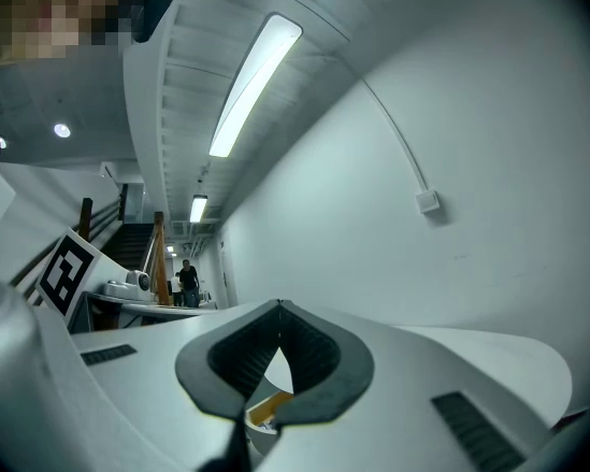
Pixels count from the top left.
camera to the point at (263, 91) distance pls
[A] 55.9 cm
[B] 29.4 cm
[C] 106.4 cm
C
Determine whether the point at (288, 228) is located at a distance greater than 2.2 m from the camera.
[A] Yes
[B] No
B
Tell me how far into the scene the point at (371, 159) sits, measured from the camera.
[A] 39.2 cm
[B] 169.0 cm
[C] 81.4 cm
C
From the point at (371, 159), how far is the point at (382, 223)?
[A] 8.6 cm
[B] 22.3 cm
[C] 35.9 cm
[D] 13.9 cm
C
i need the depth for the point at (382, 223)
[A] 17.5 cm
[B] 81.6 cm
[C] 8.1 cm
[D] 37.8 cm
B
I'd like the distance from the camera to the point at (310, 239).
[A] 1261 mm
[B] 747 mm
A
